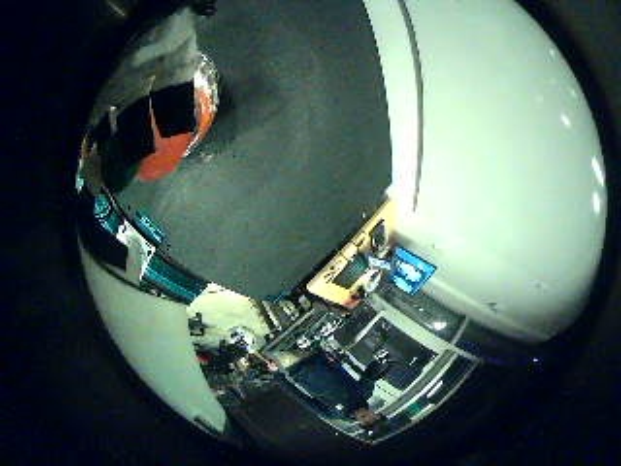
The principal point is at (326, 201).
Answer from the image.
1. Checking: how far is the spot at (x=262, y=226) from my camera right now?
Roughly 36.6 cm.
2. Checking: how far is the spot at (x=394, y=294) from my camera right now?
Roughly 183.3 cm.
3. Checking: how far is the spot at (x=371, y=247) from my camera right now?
Roughly 98.0 cm.
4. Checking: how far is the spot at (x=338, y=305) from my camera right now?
Roughly 106.0 cm.
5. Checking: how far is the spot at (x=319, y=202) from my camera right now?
Roughly 48.6 cm.
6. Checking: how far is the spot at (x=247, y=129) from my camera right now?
Roughly 27.0 cm.
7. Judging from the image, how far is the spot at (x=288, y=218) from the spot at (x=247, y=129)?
Roughly 26.5 cm.
